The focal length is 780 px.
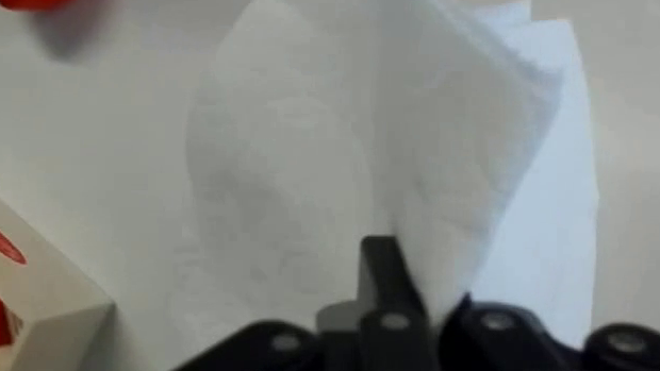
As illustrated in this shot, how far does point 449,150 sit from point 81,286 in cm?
29.5

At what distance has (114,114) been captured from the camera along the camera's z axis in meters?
0.402

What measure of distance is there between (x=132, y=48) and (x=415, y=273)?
285 millimetres

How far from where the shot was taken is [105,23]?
401 millimetres

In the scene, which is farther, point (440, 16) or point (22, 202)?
point (22, 202)

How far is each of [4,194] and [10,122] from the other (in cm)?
4.1

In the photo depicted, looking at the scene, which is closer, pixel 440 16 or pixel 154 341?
pixel 440 16

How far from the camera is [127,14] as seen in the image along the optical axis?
1.300 feet

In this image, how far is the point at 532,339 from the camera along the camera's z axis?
0.125 metres

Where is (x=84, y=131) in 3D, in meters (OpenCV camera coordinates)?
(-0.132, -0.029, 0.409)

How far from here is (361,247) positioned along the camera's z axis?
0.546 ft

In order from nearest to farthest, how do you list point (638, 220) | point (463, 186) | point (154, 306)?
point (463, 186) < point (638, 220) < point (154, 306)

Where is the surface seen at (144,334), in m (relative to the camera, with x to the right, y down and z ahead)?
(-0.098, 0.078, 0.401)

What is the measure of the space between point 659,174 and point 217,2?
8.23 inches

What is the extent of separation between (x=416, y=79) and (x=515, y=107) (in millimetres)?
20

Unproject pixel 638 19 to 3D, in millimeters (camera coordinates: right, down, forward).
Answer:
(117, -63, 313)

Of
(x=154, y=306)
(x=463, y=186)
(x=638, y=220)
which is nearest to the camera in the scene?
(x=463, y=186)

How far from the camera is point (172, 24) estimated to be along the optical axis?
0.387 metres

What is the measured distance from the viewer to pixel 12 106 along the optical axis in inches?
16.81

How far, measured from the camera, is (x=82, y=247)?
413 millimetres

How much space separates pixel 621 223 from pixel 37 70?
302mm

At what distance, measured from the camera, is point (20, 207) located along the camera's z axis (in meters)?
0.426
